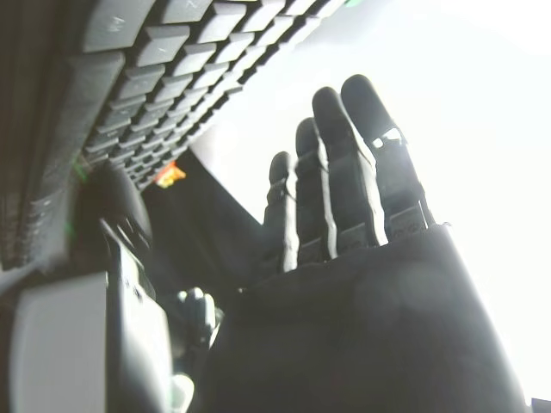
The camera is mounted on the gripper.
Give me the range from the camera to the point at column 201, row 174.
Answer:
about 21.6 in
